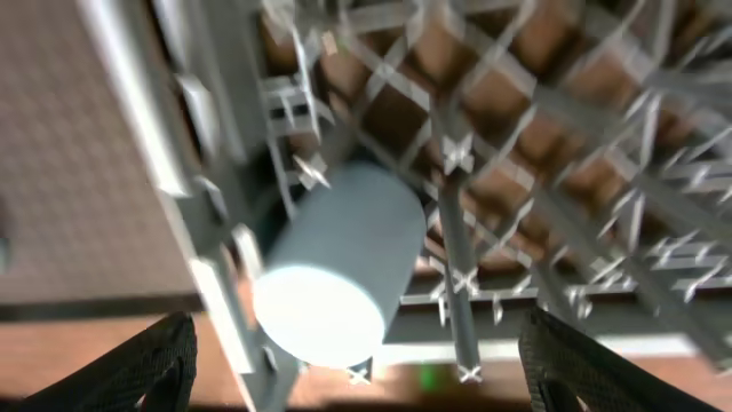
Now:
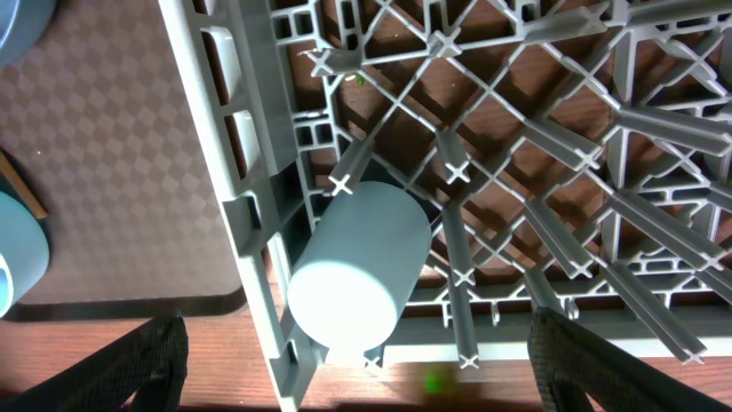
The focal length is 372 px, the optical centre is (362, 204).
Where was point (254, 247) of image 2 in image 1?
[214, 247]
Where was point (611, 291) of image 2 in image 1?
[626, 285]
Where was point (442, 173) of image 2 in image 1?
[437, 157]
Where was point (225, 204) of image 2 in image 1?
[177, 199]
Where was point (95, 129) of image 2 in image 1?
[40, 109]
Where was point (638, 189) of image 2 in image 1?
[661, 174]
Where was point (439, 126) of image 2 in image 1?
[435, 96]
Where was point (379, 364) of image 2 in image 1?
[366, 376]
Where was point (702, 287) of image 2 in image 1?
[726, 283]
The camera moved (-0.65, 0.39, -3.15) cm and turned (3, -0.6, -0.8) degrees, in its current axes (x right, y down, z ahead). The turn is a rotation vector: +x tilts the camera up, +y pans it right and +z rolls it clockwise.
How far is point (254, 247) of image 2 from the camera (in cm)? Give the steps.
In image 1: (214, 247)
Lens distortion: small
Without the rotation = (214, 247) rotated by (-3, 0.6, 0.8) degrees = (217, 265)
Shift in x = 217 - 254 = -37 px
Pixels from centre = 217 - 362 = -145 px
Depth = (focal length * move right - pixels from centre * move ahead) / shift = (372 * (-0.65) - (-145) * (-3.15)) / (-37) = (-241.8 - 456.75) / (-37) = -698.55 / (-37) = 18.9 cm
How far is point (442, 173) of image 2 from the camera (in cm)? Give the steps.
In image 1: (437, 157)
Lens distortion: small
Without the rotation = (437, 157) rotated by (-3, 0.6, 0.8) degrees = (441, 178)
Shift in y = 178 - 173 = 5 px, too small to triangulate
Depth ≈ 25.5 cm
